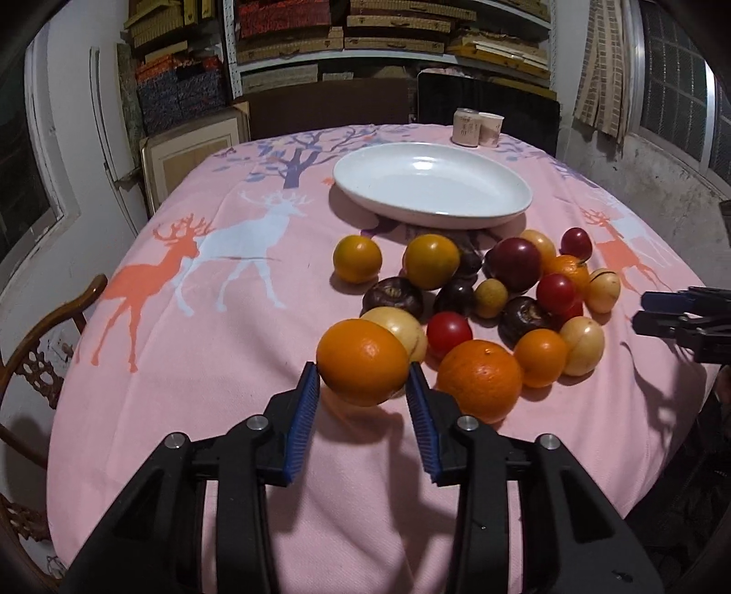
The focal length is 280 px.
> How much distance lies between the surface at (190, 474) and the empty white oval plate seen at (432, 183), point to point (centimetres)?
39.7 centimetres.
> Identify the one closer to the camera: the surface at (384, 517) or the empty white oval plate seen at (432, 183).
The surface at (384, 517).
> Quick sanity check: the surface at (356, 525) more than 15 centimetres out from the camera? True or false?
False.
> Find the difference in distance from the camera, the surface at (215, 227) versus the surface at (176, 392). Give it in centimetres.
14.4 centimetres.
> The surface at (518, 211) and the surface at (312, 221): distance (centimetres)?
22.0 centimetres.
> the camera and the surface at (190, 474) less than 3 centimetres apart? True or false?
False.
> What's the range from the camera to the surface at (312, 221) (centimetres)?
29.4 centimetres.
